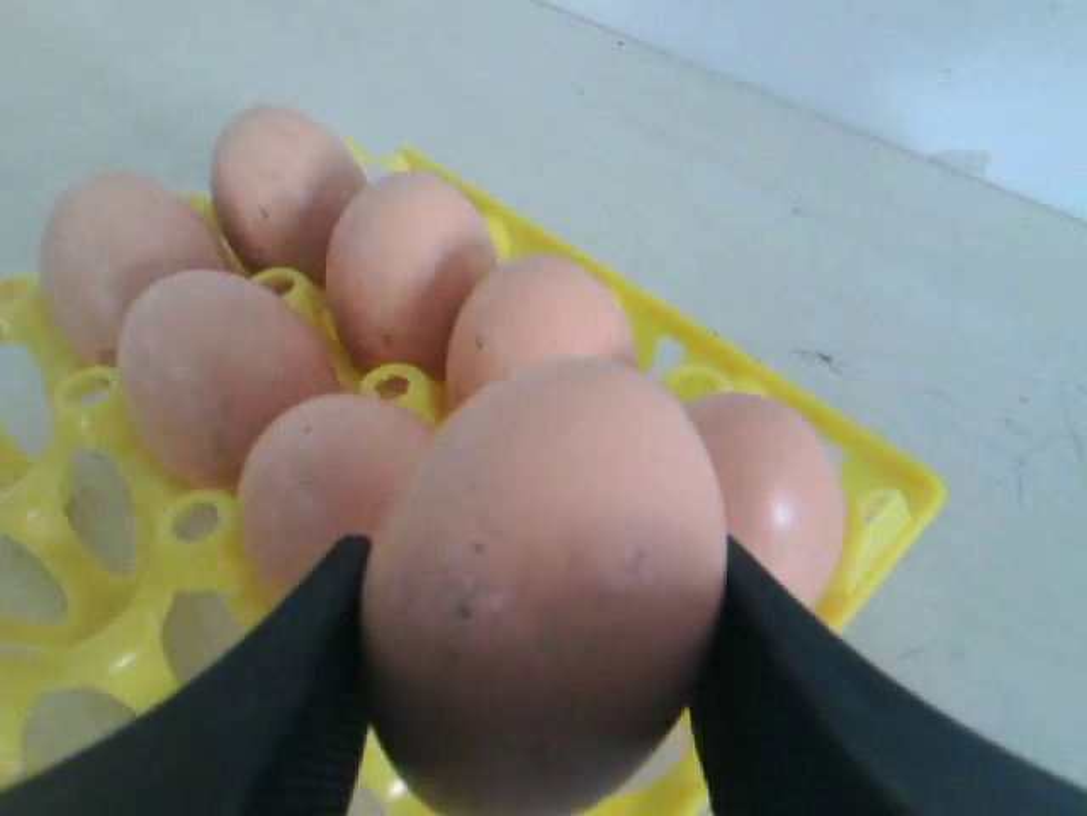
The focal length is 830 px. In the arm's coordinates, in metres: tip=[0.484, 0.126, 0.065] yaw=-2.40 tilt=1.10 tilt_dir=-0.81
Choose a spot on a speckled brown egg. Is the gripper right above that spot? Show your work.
Speckled brown egg: pixel (289, 177)
Spot straight below the gripper: (537, 597)
Gap right in the picture ≈ -0.063 m
Gap up in the picture ≈ 0.120 m
Picture right, in the arm's axes = (cos(yaw), sin(yaw)) = (cos(-2.40), sin(-2.40)) = (-0.737, -0.675)
Picture up, in the arm's axes = (-sin(yaw), cos(yaw)) = (0.675, -0.737)
Move = gap right · picture right + gap up · picture up = -0.063 · (-0.737, -0.675) + 0.120 · (0.675, -0.737) = (0.127, -0.046) m
Target = tip + move = (0.484, 0.126) + (0.127, -0.046) = (0.611, 0.080) m
Distance to move = √(0.127² + (-0.046)²) = 0.135 m
Lined up (within 0.02 m)? 0.135 ≥ 0.02, so no
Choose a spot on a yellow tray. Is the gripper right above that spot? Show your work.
Yellow tray: pixel (191, 553)
Spot straight below the gripper: (537, 597)
Gap right in the picture ≈ -0.065 m
Gap up in the picture ≈ 0.024 m
Picture right, in the arm's axes = (cos(yaw), sin(yaw)) = (cos(-2.40), sin(-2.40)) = (-0.737, -0.675)
Picture up, in the arm's axes = (-sin(yaw), cos(yaw)) = (0.675, -0.737)
Move = gap right · picture right + gap up · picture up = -0.065 · (-0.737, -0.675) + 0.024 · (0.675, -0.737) = (0.064, 0.026) m
Target = tip + move = (0.484, 0.126) + (0.064, 0.026) = (0.548, 0.152) m
Distance to move = √(0.064² + 0.026²) = 0.069 m
Lined up (within 0.02 m)? 0.069 ≥ 0.02, so no
